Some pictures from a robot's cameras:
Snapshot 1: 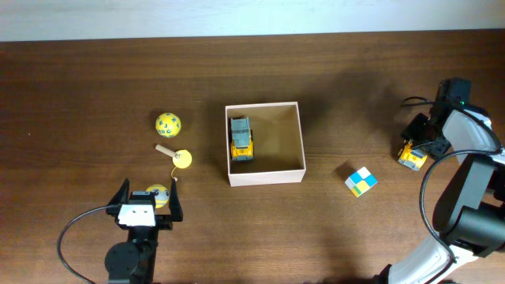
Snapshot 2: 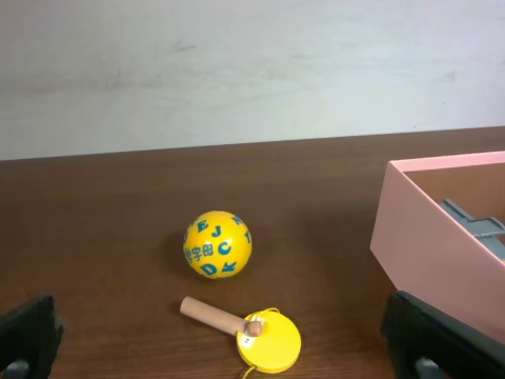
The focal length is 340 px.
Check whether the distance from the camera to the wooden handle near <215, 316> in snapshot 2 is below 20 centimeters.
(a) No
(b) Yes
(a) No
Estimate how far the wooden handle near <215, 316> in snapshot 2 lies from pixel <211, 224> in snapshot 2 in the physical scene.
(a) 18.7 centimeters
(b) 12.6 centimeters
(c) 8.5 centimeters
(c) 8.5 centimeters
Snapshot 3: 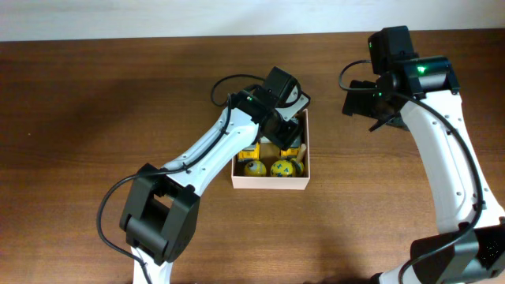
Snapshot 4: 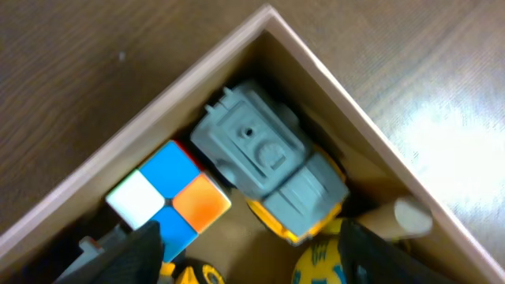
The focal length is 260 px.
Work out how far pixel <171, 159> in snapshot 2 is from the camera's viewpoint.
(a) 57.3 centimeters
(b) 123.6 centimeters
(a) 57.3 centimeters
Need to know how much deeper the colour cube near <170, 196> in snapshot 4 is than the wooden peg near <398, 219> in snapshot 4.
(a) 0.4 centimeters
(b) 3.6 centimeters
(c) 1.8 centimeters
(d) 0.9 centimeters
(b) 3.6 centimeters
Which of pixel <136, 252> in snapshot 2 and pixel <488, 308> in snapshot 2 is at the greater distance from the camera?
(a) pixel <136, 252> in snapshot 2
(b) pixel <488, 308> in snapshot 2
(a) pixel <136, 252> in snapshot 2
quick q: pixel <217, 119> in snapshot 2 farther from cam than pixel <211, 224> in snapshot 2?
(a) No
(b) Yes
(b) Yes
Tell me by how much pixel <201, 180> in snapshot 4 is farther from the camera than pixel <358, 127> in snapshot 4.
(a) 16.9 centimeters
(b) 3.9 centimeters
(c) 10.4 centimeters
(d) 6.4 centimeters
(b) 3.9 centimeters
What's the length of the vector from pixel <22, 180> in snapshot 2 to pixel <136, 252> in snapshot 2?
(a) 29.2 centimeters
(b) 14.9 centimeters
(a) 29.2 centimeters
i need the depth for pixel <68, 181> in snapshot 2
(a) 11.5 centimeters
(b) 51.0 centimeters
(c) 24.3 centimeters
(b) 51.0 centimeters
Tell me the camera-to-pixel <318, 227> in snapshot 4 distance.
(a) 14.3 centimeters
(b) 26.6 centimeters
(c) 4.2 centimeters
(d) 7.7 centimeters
(a) 14.3 centimeters
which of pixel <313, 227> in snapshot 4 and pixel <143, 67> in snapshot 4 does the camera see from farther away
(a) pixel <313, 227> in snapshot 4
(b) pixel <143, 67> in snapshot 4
(b) pixel <143, 67> in snapshot 4
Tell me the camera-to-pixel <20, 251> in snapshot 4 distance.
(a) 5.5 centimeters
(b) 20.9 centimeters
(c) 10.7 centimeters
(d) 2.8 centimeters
(c) 10.7 centimeters
